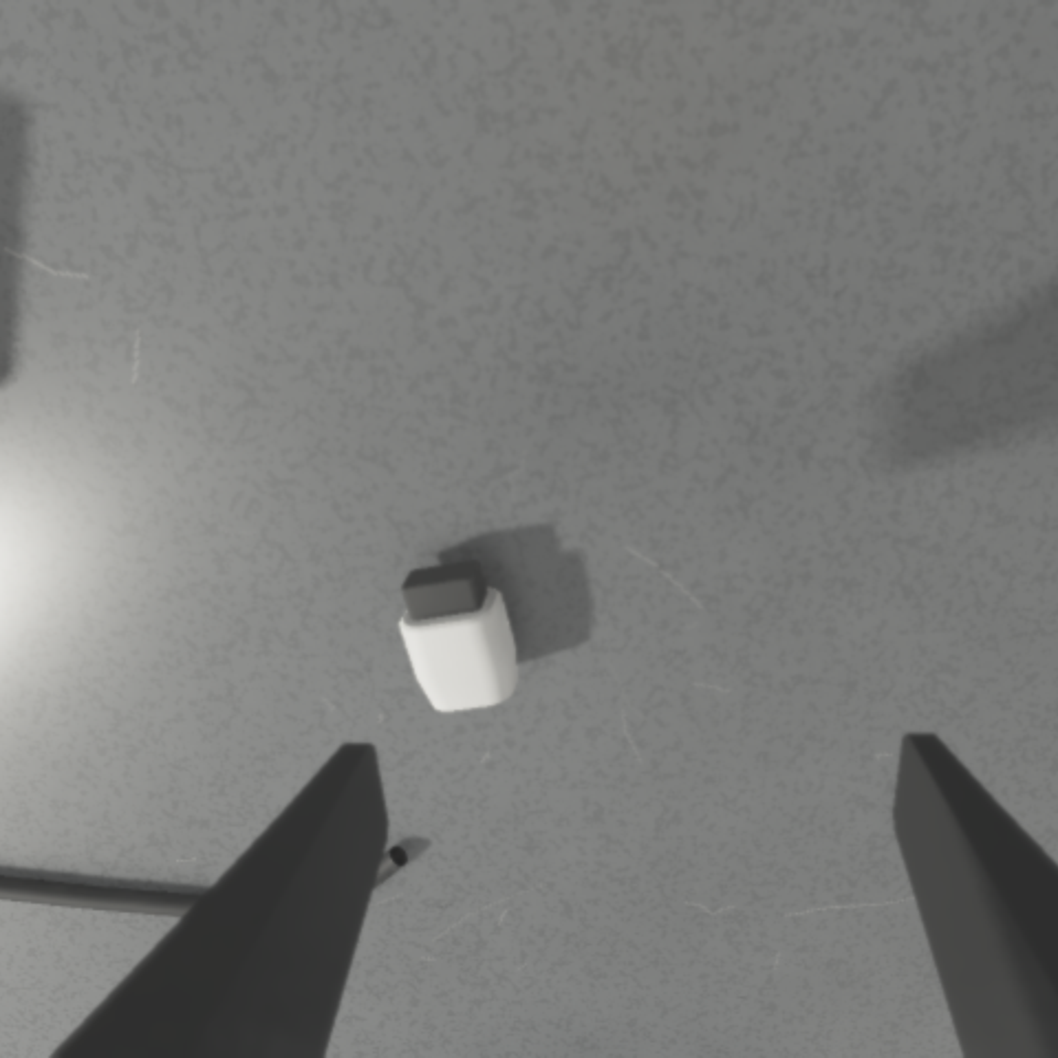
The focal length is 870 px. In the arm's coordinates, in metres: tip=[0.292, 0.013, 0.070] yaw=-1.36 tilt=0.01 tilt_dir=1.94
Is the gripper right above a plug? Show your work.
Plug: pixel (459, 635)
Where the gripper would land: (643, 595)
Offset right in the picture: about -0.030 m
Offset up in the picture: about 0.000 m
Picture right, in the arm's axes = (cos(yaw), sin(yaw)) = (cos(-1.36), sin(-1.36)) = (0.209, -0.978)
Picture up, in the arm's axes = (-sin(yaw), cos(yaw)) = (0.978, 0.209)
Move = offset right * picture right + offset up * picture up = -0.030 * (0.209, -0.978) + 0.000 * (0.978, 0.209) = (-0.006, 0.029) m
New position = tip + move = (0.292, 0.013) + (-0.006, 0.029) = (0.286, 0.042) m
Distance to move = sqrt((-0.006)^2 + 0.029^2) = 0.030 m
Lined up (within 0.02 m)? 0.030 >= 0.02, so no
